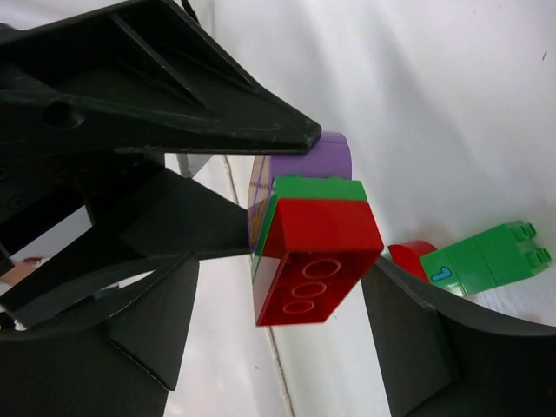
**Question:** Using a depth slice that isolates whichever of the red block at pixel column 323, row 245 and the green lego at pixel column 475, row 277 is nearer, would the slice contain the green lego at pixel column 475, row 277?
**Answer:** No

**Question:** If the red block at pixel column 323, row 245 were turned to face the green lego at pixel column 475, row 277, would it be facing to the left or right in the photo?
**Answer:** Right

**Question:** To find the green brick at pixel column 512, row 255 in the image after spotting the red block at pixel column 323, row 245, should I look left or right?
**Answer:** Right

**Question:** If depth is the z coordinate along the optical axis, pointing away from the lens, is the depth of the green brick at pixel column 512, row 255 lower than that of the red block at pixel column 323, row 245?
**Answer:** No

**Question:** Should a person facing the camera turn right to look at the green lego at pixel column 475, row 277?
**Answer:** No

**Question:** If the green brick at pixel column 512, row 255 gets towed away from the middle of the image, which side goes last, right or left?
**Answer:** Left

